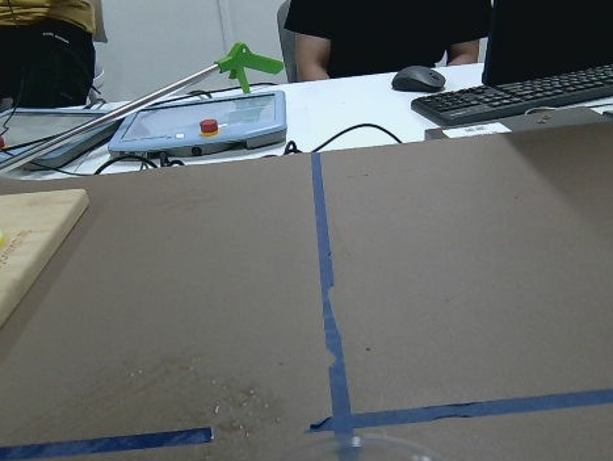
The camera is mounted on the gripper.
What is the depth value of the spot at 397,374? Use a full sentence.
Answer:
The camera is separated from the spot at 397,374 by 356 millimetres.
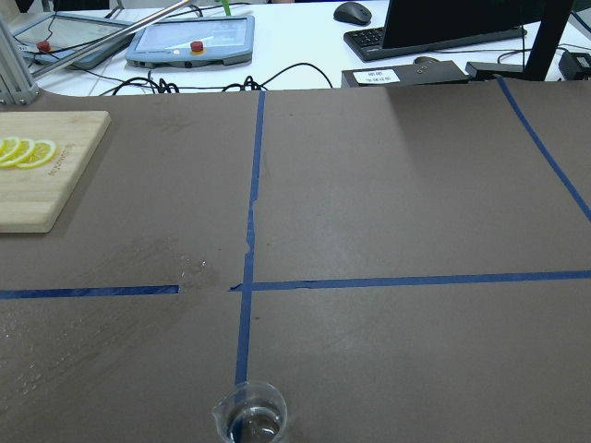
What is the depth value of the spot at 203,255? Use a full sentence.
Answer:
The camera is separated from the spot at 203,255 by 472 millimetres.
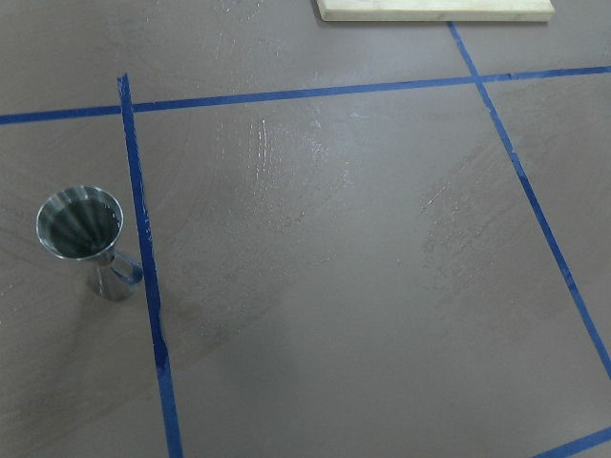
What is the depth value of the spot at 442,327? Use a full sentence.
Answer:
The camera is separated from the spot at 442,327 by 408 millimetres.
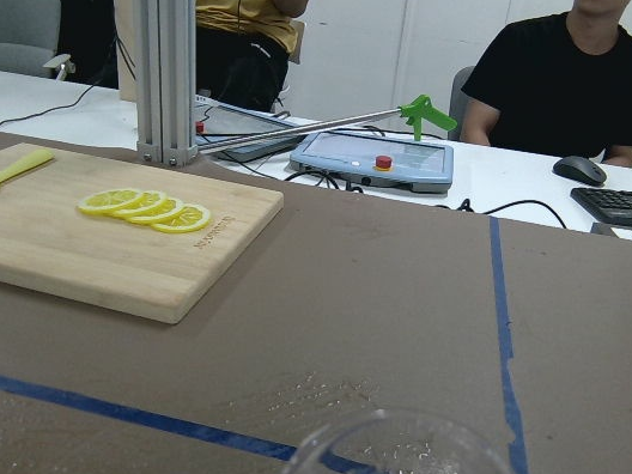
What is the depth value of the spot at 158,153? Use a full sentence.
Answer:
The camera is separated from the spot at 158,153 by 672 millimetres.
